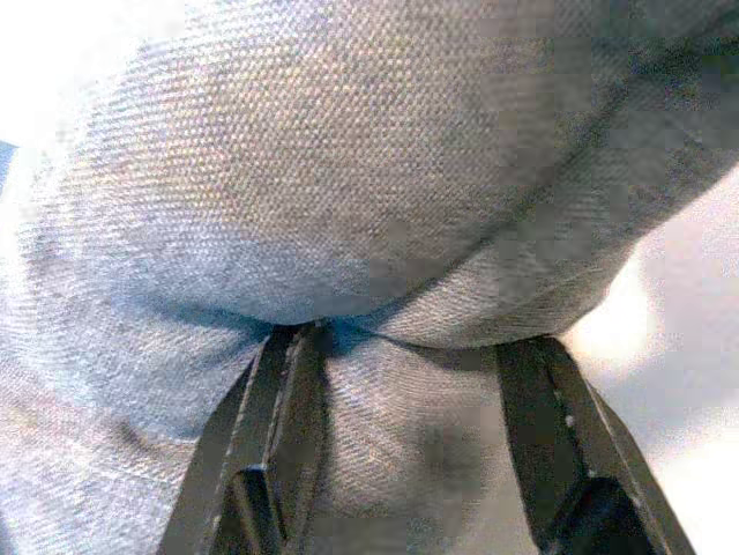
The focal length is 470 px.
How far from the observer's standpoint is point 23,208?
0.069m

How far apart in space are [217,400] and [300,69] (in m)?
0.060

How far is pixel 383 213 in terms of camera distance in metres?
0.064

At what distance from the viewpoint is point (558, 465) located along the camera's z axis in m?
0.075

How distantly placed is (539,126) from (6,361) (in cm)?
10.4

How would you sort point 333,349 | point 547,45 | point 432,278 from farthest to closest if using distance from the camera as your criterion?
point 333,349 > point 432,278 > point 547,45

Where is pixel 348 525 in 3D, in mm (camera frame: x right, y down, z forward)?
(-5, 51, 97)

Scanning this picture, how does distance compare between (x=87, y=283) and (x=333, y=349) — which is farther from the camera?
(x=333, y=349)

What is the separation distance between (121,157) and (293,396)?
4.3 centimetres

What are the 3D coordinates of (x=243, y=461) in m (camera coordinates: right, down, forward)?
(-0.019, 0.026, 0.067)

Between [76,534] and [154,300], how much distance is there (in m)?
0.048

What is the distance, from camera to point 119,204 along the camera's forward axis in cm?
6.3

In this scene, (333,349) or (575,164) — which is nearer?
(575,164)

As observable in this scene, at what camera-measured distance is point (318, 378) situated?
95 mm

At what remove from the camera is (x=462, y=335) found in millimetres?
84

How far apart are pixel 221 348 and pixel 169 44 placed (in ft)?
0.158

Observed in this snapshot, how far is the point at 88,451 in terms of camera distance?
85 millimetres

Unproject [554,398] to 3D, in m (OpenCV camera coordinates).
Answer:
(0.030, 0.020, 0.077)

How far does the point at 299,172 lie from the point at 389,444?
0.202 ft

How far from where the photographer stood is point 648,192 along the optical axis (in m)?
0.060

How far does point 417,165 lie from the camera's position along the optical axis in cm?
6.1

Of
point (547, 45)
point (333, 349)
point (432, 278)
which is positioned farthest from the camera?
point (333, 349)

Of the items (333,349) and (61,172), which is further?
(333,349)
